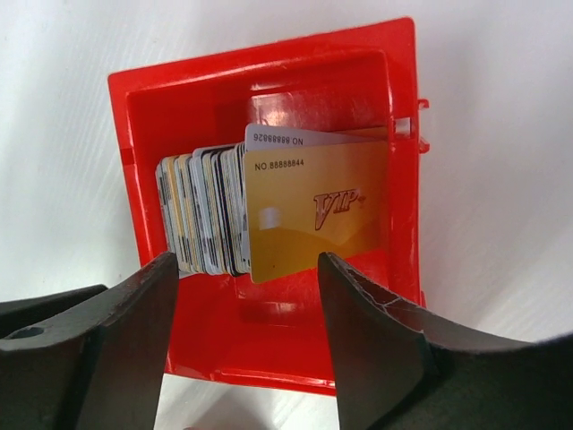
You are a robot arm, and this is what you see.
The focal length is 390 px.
Compare the surface at <220, 302> with the surface at <428, 51>: which one is closer to the camera? Tell me briefly. -> Pretty sure it's the surface at <428, 51>.
Compare the surface at <503, 289> with the surface at <417, 396>: which one is closer to the camera? Tell me briefly. -> Pretty sure it's the surface at <417, 396>.
Compare the surface at <233, 250> with the surface at <526, 152>: which one is closer to the camera? Tell me briefly. -> Pretty sure it's the surface at <233, 250>.
What is the distance between the surface at <526, 152> and the surface at <417, 396>, measured point to point? Tell me briefly. -> Looks like 0.170 meters.
